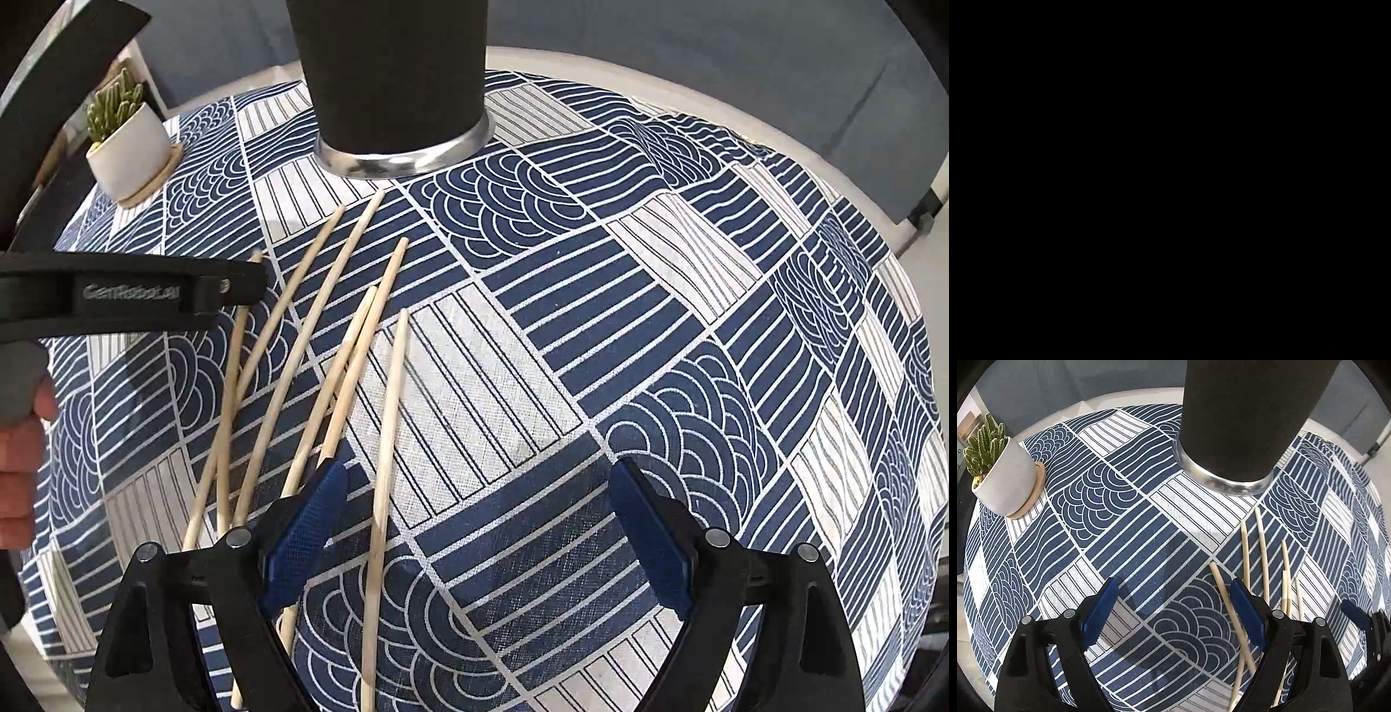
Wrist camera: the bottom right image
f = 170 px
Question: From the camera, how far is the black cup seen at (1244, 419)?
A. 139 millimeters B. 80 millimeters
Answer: B.

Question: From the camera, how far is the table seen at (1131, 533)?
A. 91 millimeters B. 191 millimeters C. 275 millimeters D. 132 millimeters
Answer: D.

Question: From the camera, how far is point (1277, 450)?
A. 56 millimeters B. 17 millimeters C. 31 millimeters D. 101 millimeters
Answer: D.

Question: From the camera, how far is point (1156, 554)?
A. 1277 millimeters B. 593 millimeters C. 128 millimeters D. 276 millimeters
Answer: C.

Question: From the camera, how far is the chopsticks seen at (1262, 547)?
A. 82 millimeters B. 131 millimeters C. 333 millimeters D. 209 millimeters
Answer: B.

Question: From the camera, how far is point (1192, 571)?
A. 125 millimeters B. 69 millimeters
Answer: A.

